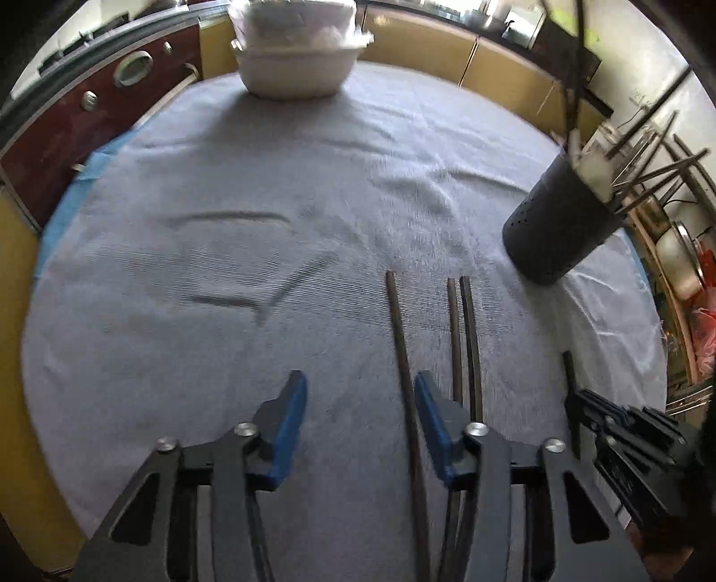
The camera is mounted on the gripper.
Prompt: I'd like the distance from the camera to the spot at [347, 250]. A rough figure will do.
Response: About 18 centimeters from the camera.

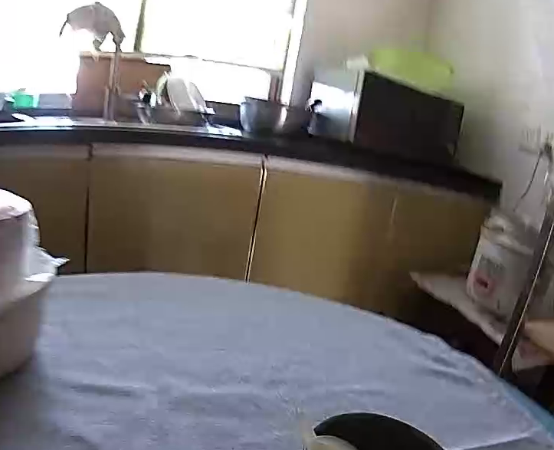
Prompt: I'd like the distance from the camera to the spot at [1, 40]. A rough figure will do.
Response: About 137 centimeters from the camera.

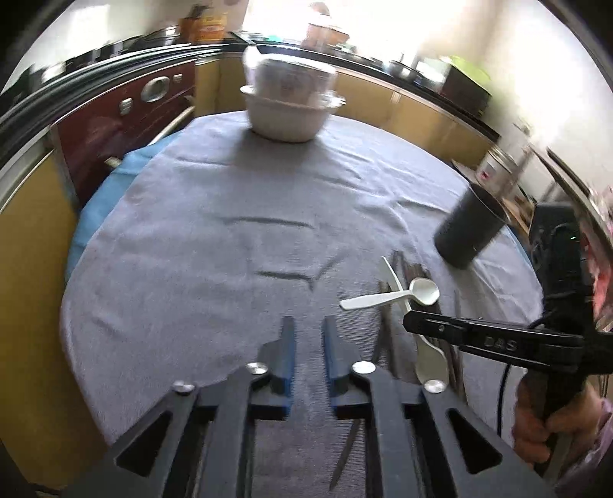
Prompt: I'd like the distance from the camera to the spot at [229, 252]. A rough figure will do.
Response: About 21 centimeters from the camera.

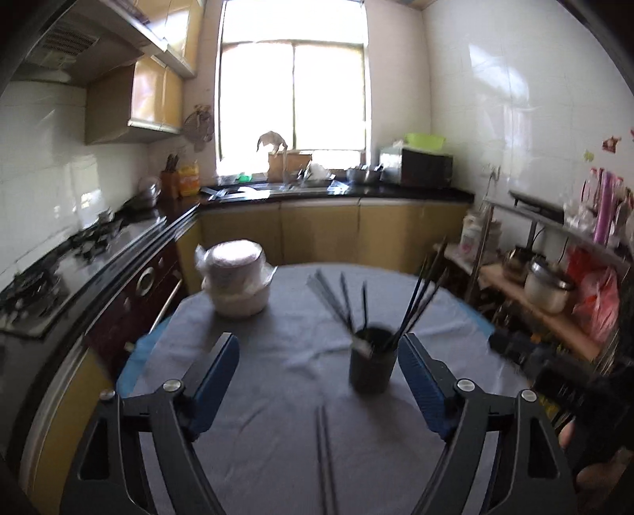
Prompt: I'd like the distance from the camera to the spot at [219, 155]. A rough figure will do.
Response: About 154 centimeters from the camera.

